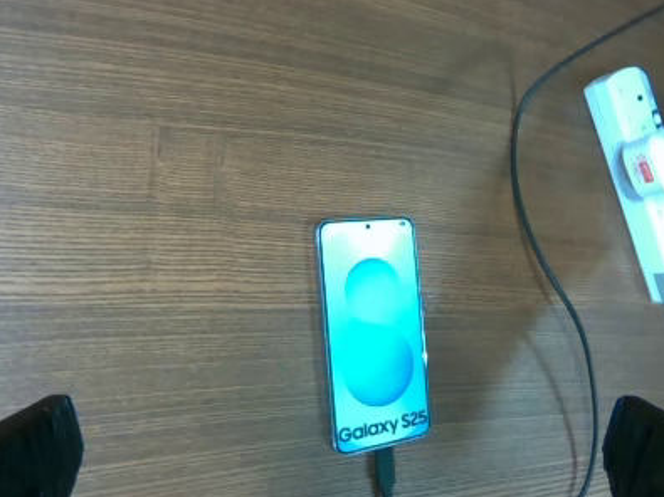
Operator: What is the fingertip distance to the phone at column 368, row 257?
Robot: about 0.260 metres
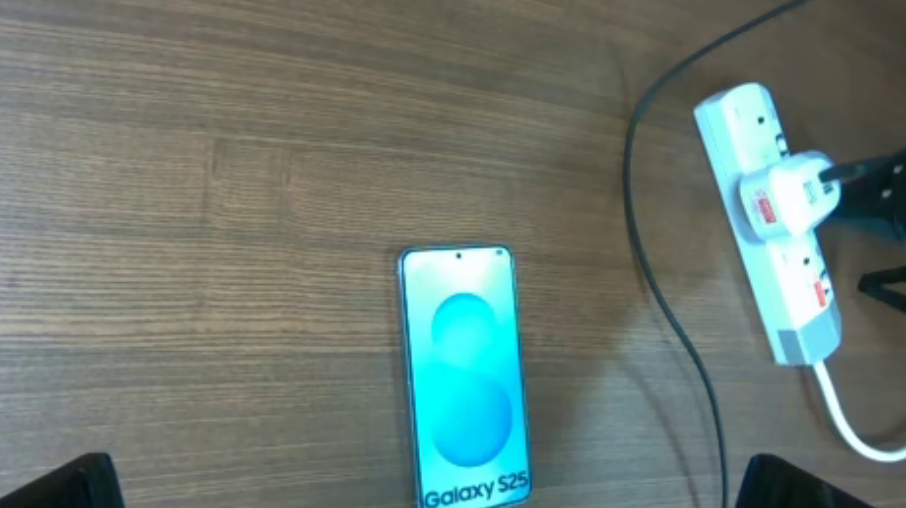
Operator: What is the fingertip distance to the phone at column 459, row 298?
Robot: about 0.260 metres
